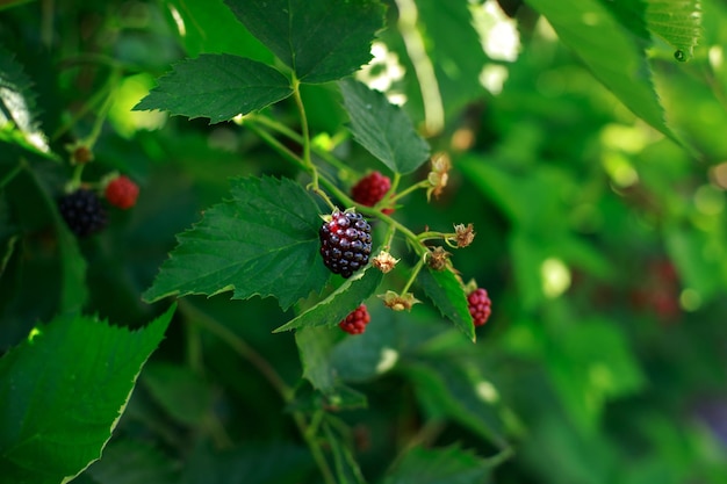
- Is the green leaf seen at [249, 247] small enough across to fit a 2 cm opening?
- no
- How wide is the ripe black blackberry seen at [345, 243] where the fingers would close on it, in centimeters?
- 1.6 cm, roughly.
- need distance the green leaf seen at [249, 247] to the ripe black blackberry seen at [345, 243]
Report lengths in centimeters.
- Best guess: 3.4 cm.
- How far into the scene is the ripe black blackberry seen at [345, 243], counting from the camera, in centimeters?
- It's 39.4 cm away.
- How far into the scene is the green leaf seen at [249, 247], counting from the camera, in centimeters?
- Looks like 40.4 cm.
